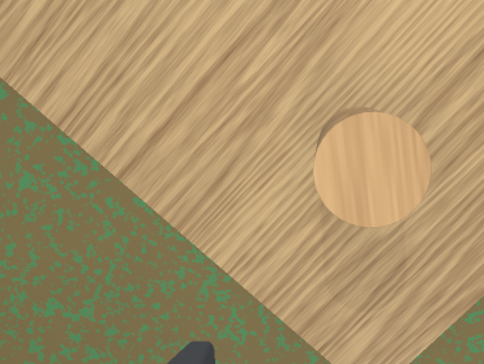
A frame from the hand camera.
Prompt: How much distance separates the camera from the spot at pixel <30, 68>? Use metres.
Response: roughly 0.247 m

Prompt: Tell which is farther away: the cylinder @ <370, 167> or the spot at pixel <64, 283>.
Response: the spot at pixel <64, 283>

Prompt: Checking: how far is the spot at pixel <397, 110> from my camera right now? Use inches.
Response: roughly 8.4 in

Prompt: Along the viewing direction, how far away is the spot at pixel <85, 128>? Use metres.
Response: roughly 0.248 m

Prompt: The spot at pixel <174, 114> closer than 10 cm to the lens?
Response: no

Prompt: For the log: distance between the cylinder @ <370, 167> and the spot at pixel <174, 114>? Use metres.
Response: roughly 0.121 m

